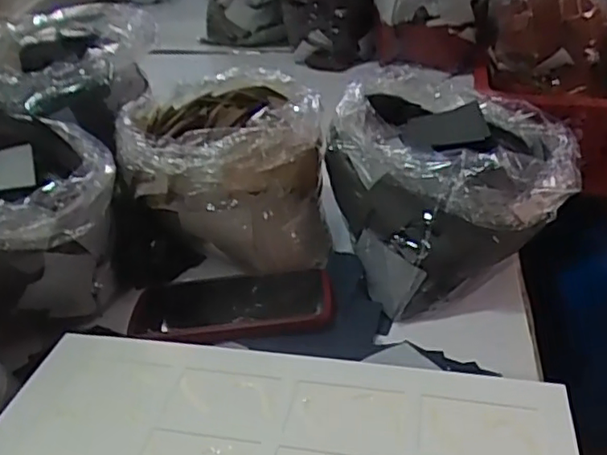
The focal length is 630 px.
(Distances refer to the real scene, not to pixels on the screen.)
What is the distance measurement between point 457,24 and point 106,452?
0.906m

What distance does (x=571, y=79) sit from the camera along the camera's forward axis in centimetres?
97.0

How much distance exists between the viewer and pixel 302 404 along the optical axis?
40.3 centimetres

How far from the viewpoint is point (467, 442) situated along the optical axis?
36.8 cm

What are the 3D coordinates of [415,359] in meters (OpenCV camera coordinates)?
(0.086, 0.101, 0.485)

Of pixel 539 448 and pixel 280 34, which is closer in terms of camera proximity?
pixel 539 448

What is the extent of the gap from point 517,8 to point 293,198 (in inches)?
24.32

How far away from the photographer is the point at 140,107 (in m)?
0.668

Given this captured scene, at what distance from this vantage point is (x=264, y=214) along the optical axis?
0.570m

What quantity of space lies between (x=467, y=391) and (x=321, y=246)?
22.8cm

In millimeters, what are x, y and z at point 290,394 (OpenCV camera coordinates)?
(-9, 110, 413)

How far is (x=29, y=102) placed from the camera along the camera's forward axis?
26.24 inches

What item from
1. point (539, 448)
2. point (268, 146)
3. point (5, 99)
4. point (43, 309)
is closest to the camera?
point (539, 448)

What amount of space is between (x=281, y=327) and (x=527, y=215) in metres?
0.218

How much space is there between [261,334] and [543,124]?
12.66 inches

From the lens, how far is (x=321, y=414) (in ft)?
1.296

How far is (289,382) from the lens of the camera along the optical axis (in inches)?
16.48

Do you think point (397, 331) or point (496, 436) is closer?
point (496, 436)

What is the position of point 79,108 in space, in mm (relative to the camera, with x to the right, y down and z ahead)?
(-249, -132, 688)

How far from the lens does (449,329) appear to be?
52.5 cm

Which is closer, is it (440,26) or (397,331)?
(397,331)

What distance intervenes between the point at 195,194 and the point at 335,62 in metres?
0.708

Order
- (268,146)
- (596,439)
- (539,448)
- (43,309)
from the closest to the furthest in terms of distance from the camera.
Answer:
(539,448) → (43,309) → (268,146) → (596,439)
